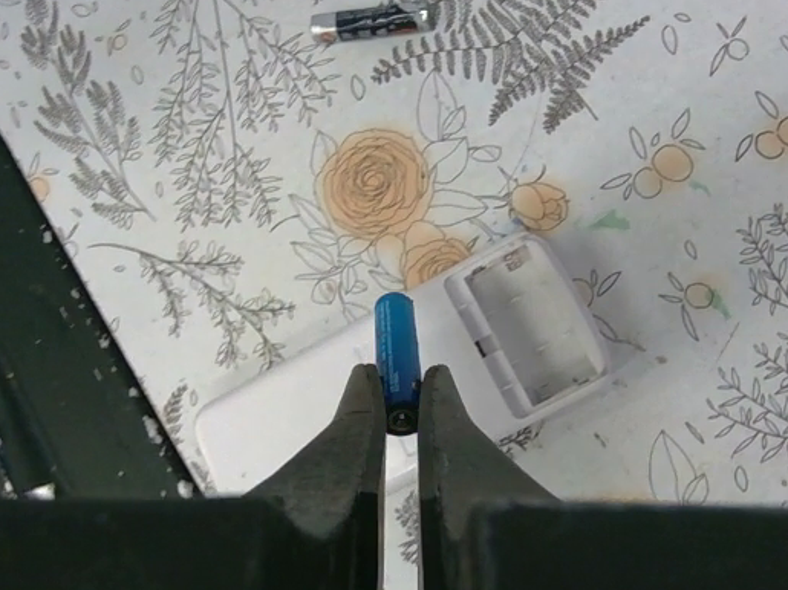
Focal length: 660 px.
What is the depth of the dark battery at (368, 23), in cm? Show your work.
Real size ≈ 4.4 cm
Edges: (309, 31), (432, 15)
Size in the image = √((432 - 309)² + (31 - 15)²) = 124 px
Depth = focal length · real size / size in the image = 660 · 4.4 / 124 = 23.4 cm
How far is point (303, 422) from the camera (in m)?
0.212
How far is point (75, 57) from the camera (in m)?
0.262
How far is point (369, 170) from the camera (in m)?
0.232
